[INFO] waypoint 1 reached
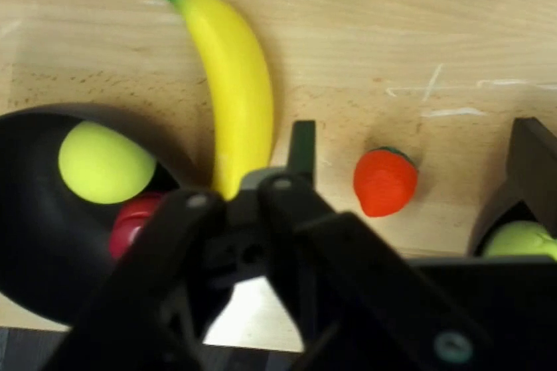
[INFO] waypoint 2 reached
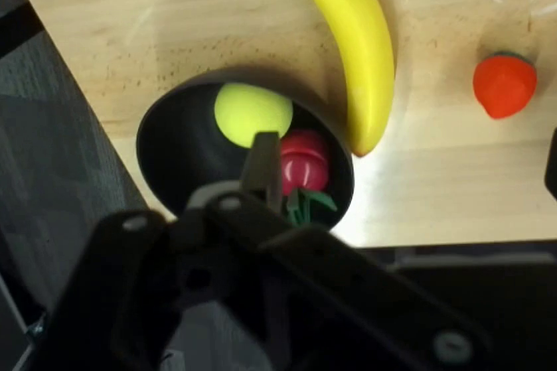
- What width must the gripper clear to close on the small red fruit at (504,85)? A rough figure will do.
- 4cm.
